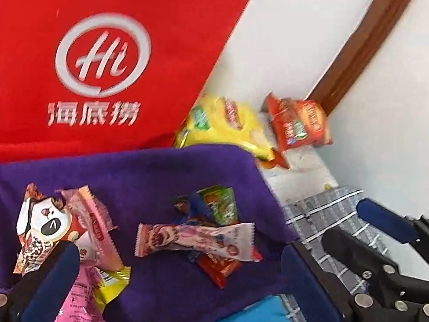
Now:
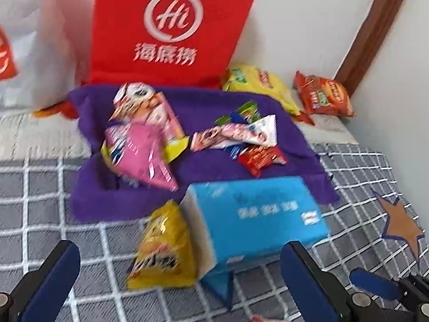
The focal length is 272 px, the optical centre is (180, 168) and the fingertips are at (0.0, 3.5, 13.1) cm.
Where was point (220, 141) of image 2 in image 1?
[175, 247]
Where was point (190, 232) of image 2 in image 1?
out of view
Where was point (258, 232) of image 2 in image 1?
out of view
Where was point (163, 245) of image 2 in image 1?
out of view
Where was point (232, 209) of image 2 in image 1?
out of view
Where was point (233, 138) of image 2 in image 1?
[193, 247]
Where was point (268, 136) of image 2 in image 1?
[240, 250]
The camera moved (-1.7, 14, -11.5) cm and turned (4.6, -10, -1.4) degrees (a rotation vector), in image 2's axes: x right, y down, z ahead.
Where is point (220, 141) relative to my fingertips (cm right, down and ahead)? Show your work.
Same point in image 1: (175, 247)
Lens distortion: small
Without the rotation = (175, 247) rotated by (-4.6, 10, 1.4) degrees = (221, 273)
Parallax in y = 273 - 141 = 132 px
Pixels from centre = 273 - 168 = 105 px
Depth = (focal length * move down - pixels from centre * move ahead) / parallax = (272 * 14 - 105 * (-11.5)) / 132 = (3808 - (-1207.5)) / 132 = 5015.5 / 132 = 38.0 cm
Right of the camera = (x - centre x) * depth / focal length = (220 - 180) * 38.0 / 272 = 5.6 cm
Down from the camera = (y - centre y) * depth / focal length = (141 - 168) * 38.0 / 272 = -3.8 cm
Offset = (right, down, depth) - fingertips = (5.6, -3.8, 38.0) - (0.0, 3.5, 13.1) = (5.6, -7.3, 24.9) cm
Between the fingers? no
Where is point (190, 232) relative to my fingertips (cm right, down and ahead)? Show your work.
Same point in image 1: out of view, so can't triangulate
Depth ≈ 26.8 cm
Right of the camera = (x - centre x) * depth / focal length = (190 - 180) * 26.8 / 272 = 1.0 cm
Down from the camera = (y - centre y) * depth / focal length = (232 - 168) * 26.8 / 272 = 6.3 cm
Offset = (right, down, depth) - fingertips = (1.0, 6.3, 26.8) - (0.0, 3.5, 13.1) = (1.0, 2.8, 13.7) cm
Between the fingers? no
